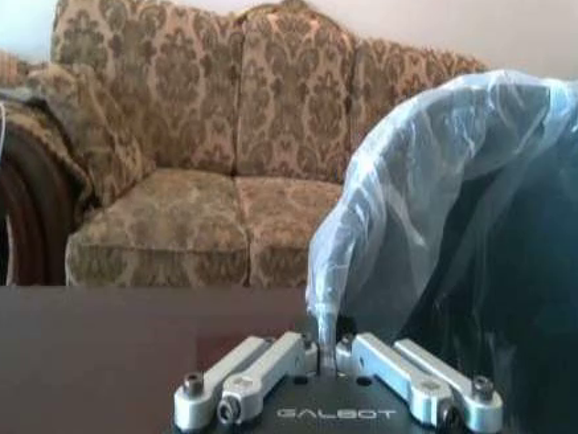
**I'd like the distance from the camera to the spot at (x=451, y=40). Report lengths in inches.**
92.8 inches

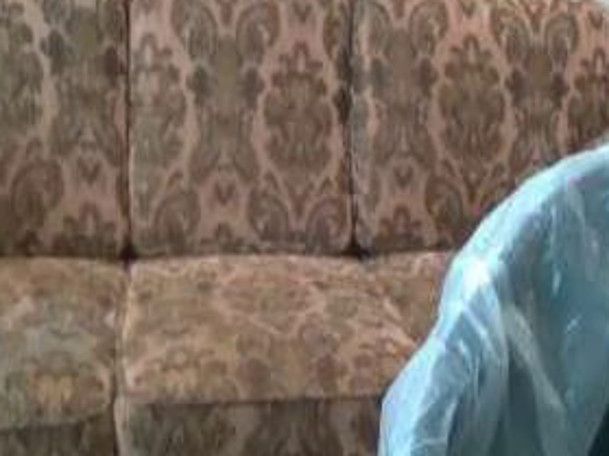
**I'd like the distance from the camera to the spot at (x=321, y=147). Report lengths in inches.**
69.1 inches

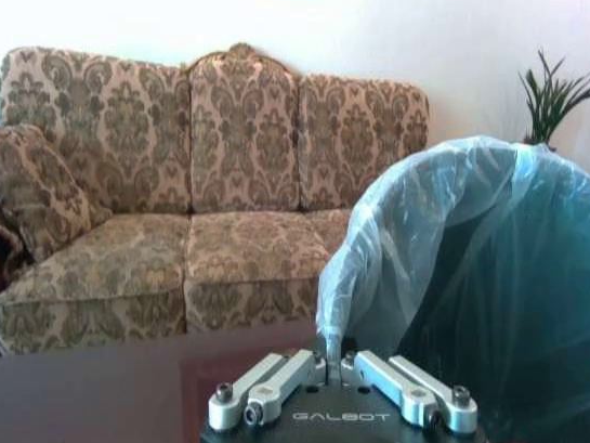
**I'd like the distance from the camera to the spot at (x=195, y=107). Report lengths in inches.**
66.5 inches

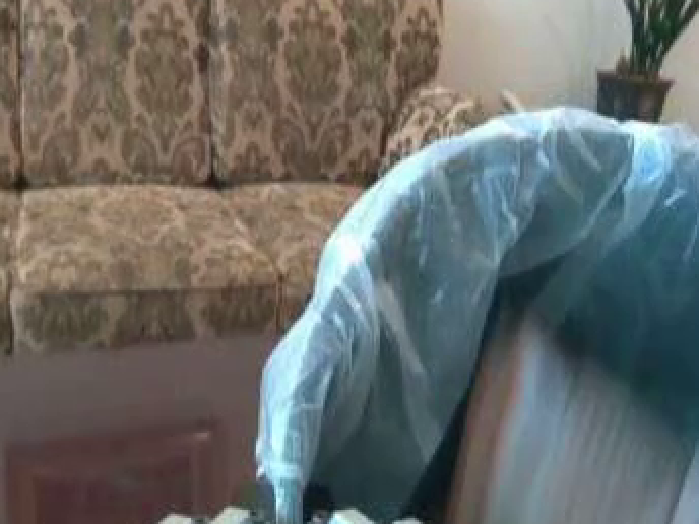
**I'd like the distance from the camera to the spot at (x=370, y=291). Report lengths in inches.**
10.0 inches

